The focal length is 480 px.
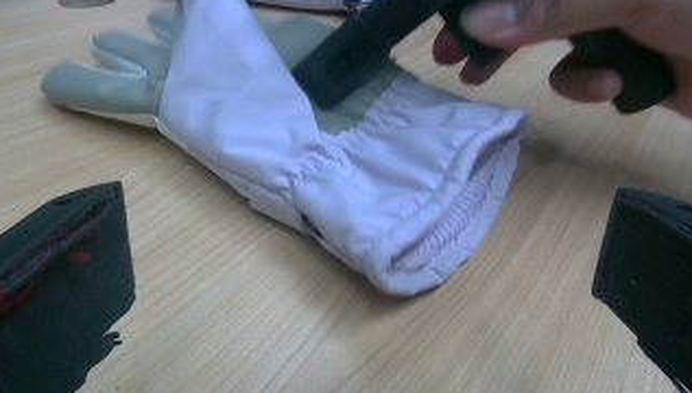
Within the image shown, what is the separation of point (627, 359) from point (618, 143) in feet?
0.498

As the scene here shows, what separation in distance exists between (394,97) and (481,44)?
1.65 inches

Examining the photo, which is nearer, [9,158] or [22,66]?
[9,158]

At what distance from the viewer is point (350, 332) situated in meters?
0.155

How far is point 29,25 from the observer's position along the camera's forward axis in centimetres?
35.4

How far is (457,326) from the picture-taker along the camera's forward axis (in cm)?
16.1

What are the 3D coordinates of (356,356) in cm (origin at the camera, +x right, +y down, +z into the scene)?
(0.3, 5.0, 14.8)

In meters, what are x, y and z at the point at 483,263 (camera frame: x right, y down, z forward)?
(0.052, 0.025, 0.186)

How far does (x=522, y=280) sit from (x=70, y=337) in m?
0.154

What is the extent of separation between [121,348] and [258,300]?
45 mm

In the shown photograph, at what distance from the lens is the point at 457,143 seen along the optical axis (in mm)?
182

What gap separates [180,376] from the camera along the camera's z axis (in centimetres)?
13.7

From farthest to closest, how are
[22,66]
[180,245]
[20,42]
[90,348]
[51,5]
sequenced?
[51,5], [20,42], [22,66], [180,245], [90,348]

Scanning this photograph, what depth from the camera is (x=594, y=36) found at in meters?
0.192

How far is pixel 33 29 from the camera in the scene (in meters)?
0.349

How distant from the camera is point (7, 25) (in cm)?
35.1

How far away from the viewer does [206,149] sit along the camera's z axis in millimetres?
196

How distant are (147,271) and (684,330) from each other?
15.4 cm

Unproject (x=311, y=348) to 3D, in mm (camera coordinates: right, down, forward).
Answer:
(-11, 48, 149)

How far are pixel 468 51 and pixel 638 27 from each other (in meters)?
0.061

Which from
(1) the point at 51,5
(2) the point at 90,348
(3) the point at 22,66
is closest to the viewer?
(2) the point at 90,348

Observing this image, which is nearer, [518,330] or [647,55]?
[518,330]

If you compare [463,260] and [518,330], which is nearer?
[518,330]
